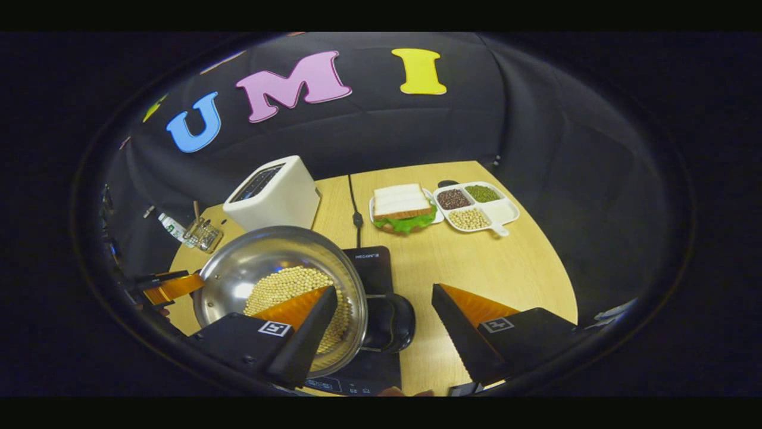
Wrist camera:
**Question:** After a horizontal mirror of the image, is the sandwich found to the left or right of the white toaster? Return JSON.
**Answer:** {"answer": "left"}

**Question:** If the image is cropped to the columns between its left edge and the white toaster's center, is the sandwich's center inside the crop? Return JSON.
**Answer:** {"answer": "no"}

